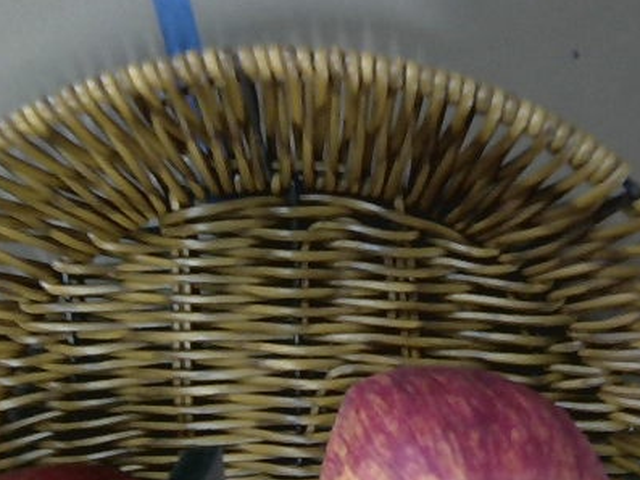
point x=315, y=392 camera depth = 23.6 cm.
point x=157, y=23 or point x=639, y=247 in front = Point x=639, y=247.
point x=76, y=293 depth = 23.2 cm.
